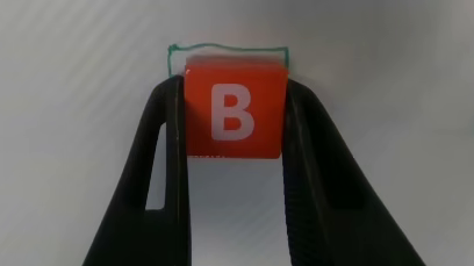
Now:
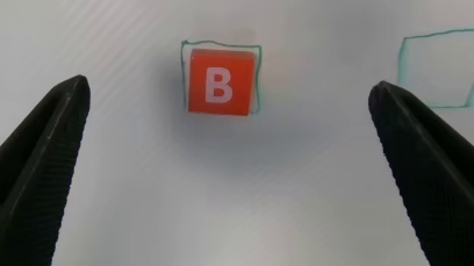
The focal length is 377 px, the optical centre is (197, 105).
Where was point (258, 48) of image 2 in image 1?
[284, 51]
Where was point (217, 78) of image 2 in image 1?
[229, 101]
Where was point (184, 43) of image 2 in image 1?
[172, 49]
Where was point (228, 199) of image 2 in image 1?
[245, 258]
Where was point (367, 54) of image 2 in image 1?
[444, 52]
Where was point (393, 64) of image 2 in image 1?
out of view
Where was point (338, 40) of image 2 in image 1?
[403, 33]
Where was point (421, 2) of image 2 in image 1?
out of view
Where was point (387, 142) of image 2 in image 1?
on the gripper
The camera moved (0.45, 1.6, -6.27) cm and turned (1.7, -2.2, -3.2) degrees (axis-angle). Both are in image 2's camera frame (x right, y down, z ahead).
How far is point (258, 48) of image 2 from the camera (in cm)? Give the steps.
Match in image 1: (284, 51)
Lens distortion: small
Without the rotation = (284, 51) rotated by (-1.7, 2.2, 3.2) degrees = (302, 67)
Shift in x = 302 - 258 = 44 px
Pixels from centre = 302 - 197 = 105 px
Depth = (focal length * move right - pixels from centre * move ahead) / shift = (377 * 0.45 - 105 * (-6.27)) / 44 = (169.65 - (-658.35)) / 44 = 828 / 44 = 18.8 cm
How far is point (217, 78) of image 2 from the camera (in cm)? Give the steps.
Match in image 1: (229, 101)
Lens distortion: small
Without the rotation = (229, 101) rotated by (-1.7, 2.2, 3.2) degrees = (243, 114)
Shift in y = 114 - 78 = 36 px
Pixels from centre = 114 - 105 = 9 px
Depth = (focal length * move down - pixels from centre * move ahead) / shift = (377 * 1.6 - 9 * (-6.27)) / 36 = (603.2 - (-56.43)) / 36 = 659.63 / 36 = 18.3 cm
